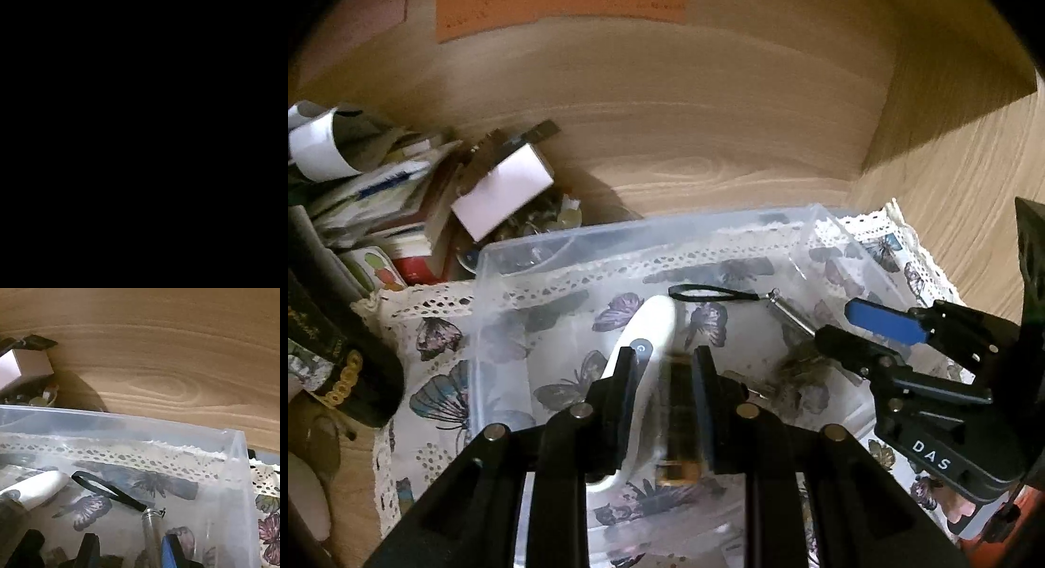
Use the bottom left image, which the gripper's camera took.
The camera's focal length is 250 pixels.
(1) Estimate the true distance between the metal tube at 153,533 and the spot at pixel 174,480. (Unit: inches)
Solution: Approximately 2.6 in.
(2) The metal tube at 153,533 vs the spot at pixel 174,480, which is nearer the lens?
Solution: The metal tube at 153,533.
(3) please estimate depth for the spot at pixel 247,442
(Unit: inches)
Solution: Approximately 11.8 in.
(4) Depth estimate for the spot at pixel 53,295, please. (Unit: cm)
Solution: Approximately 25.1 cm.
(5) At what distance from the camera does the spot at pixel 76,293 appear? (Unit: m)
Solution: Approximately 0.246 m.
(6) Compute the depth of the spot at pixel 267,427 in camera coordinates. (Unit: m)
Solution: Approximately 0.281 m.
